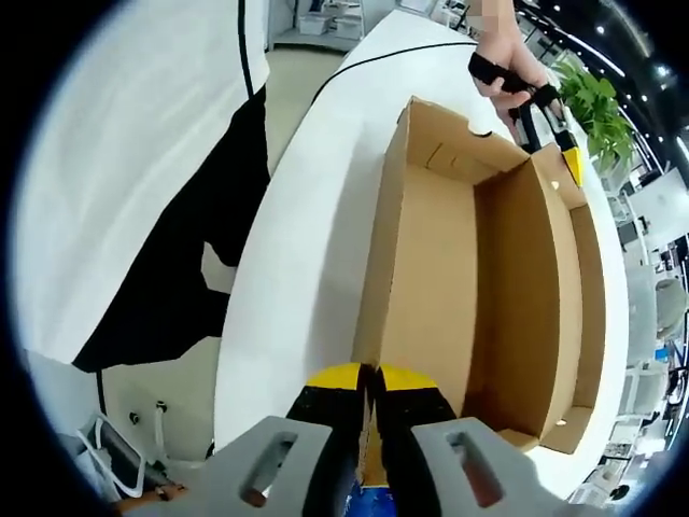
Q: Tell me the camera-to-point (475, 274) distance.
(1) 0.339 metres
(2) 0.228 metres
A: (2)
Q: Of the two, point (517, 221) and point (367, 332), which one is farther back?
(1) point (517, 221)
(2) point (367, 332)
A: (1)
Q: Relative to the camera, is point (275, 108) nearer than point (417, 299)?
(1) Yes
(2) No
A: (2)
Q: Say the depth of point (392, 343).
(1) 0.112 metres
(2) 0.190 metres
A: (2)
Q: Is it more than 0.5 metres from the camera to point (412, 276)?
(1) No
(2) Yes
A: (1)
